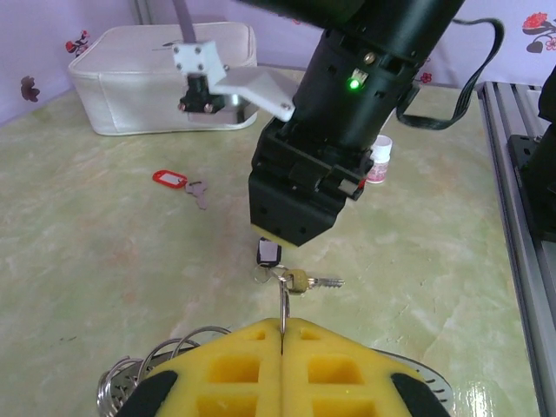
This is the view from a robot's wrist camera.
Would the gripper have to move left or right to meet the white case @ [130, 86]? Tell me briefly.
Left, no doubt.
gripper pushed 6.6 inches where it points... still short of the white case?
Yes
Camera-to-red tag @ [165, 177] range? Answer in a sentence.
It's 16.4 inches away.
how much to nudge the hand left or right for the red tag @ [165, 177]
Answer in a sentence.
It comes to 5.7 inches to the left.
